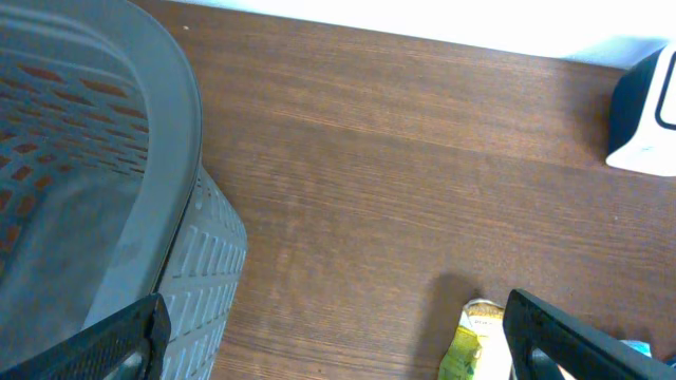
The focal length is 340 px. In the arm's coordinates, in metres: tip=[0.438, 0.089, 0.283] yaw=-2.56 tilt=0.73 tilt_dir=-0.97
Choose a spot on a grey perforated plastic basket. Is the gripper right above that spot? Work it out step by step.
Grey perforated plastic basket: pixel (90, 189)
Where the gripper would land: (341, 294)
Gap right in the picture: about -0.286 m
Gap up in the picture: about 0.110 m
Picture right, in the arm's axes = (cos(yaw), sin(yaw)) = (cos(-2.56), sin(-2.56)) = (-0.836, -0.549)
Picture up, in the arm's axes = (-sin(yaw), cos(yaw)) = (0.549, -0.836)
Move = gap right * picture right + gap up * picture up = -0.286 * (-0.836, -0.549) + 0.110 * (0.549, -0.836) = (0.299, 0.065) m
New position = tip + move = (0.438, 0.089) + (0.299, 0.065) = (0.737, 0.154) m
Distance to move = sqrt(0.299^2 + 0.065^2) = 0.306 m
Lined up (within 0.02 m)? 0.306 >= 0.02, so no
